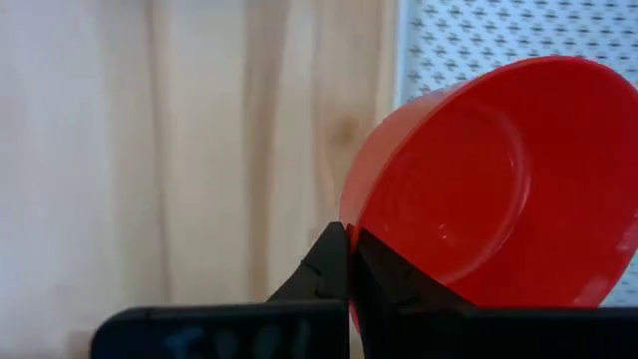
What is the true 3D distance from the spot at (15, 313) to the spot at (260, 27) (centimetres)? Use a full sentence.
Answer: The estimated distance from the spot at (260, 27) to the spot at (15, 313) is 25.5 cm.
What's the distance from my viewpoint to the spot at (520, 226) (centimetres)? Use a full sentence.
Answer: The spot at (520, 226) is at a depth of 15.0 cm.
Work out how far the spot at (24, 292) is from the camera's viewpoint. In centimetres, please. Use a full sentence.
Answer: Along the camera's viewing axis, the spot at (24, 292) is 21.8 cm out.
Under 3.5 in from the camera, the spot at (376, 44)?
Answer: No.
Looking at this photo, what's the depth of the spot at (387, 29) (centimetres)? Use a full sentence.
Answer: The distance from the camera to the spot at (387, 29) is 20.5 cm.
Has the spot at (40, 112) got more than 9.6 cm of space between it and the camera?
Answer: Yes.
